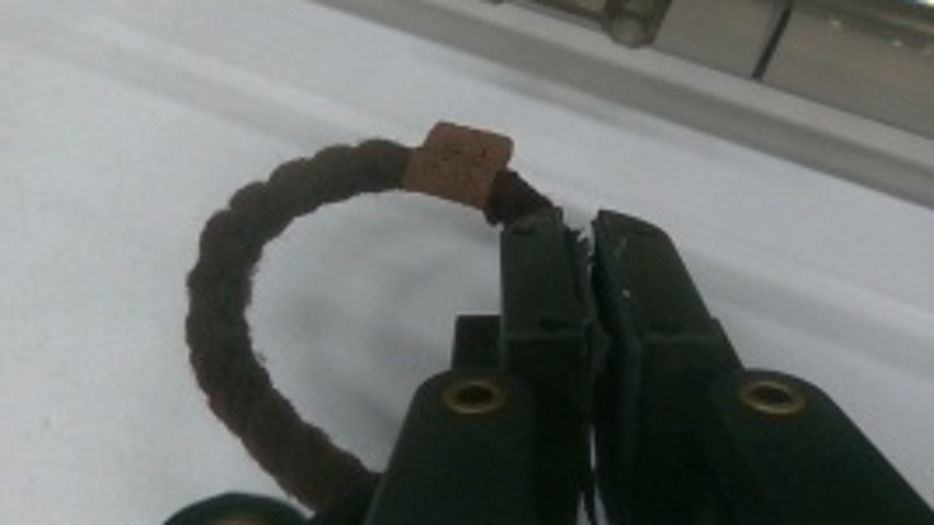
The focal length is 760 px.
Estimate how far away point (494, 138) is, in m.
0.107
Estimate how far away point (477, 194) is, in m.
0.100
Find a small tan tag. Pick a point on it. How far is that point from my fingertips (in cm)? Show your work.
Where the fingertips would meet: at (562, 281), depth ~ 11.2 cm
Small tan tag: at (460, 155), depth ~ 10.4 cm
Ahead = object depth - fingertip depth = 10.4 - 11.2 = -0.8 cm
Right of the fingertips ~ -1.5 cm
Down from the fingertips ~ -1.8 cm
Distance = sqrt(ahead**2 + right**2 + down**2) = sqrt((-0.8)**2 + (-1.5)**2 + (-1.8)**2) = 2.5 cm
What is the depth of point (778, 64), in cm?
13.4
